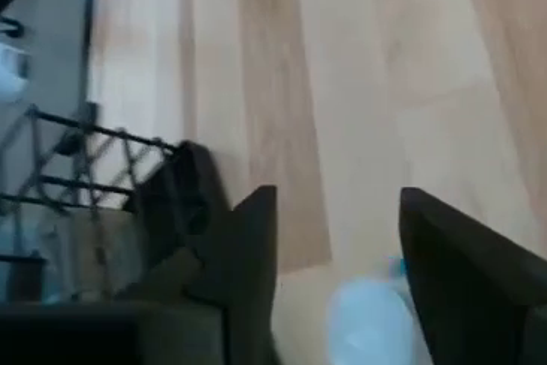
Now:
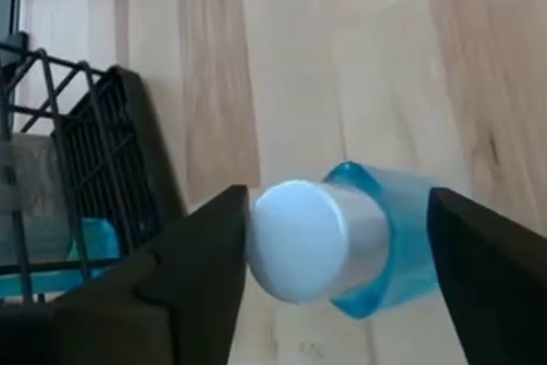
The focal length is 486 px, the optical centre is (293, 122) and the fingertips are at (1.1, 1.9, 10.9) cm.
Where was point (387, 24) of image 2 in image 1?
[455, 106]
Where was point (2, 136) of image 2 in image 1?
[92, 219]
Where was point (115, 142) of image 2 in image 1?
[187, 214]
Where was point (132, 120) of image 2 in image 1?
[202, 193]
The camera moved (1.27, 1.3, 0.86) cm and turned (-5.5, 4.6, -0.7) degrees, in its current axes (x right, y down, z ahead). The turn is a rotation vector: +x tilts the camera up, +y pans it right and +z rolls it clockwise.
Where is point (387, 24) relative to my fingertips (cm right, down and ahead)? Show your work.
In image 1: (455, 106)
Lens distortion: small
Without the rotation = (455, 106) rotated by (5.5, -4.6, 0.7) degrees = (414, 62)
Disparity in y = 62 - 24 = 38 px
Pixels from centre = 62 - 122 = -60 px
Depth = (focal length * move down - pixels from centre * move ahead) / disparity = (486 * 1.3 - (-60) * 0.86) / 38 = (631.8 - (-51.6)) / 38 = 683.4 / 38 = 18.0 cm
Right of the camera = (x - centre x) * depth / focal length = (387 - 293) * 18.0 / 486 = 3.5 cm
Down from the camera = (y - centre y) * depth / focal length = (24 - 122) * 18.0 / 486 = -3.6 cm
Offset = (right, down, depth) - fingertips = (3.5, -3.6, 18.0) - (1.1, 1.9, 10.9) = (2.4, -5.5, 7.1) cm
Would the fingertips close on that exact spot? no
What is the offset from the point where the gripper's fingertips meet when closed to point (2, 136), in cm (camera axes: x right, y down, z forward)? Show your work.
In image 1: (92, 219)
Lens distortion: small
Without the rotation = (92, 219) rotated by (5.5, -4.6, 0.7) degrees = (47, 171)
Disparity in x = 47 - 2 = 45 px
Pixels from centre = 47 - 293 = -246 px
Depth = (focal length * move right - pixels from centre * move ahead) / disparity = (486 * 1.27 - (-246) * 0.86) / 45 = (617.22 - (-211.56)) / 45 = 828.78 / 45 = 18.4 cm
Right of the camera = (x - centre x) * depth / focal length = (2 - 293) * 18.4 / 486 = -11.0 cm
Down from the camera = (y - centre y) * depth / focal length = (136 - 122) * 18.4 / 486 = 0.5 cm
Offset = (right, down, depth) - fingertips = (-11.0, 0.5, 18.4) - (1.1, 1.9, 10.9) = (-12.1, -1.4, 7.5) cm
Would the fingertips close on that exact spot? no
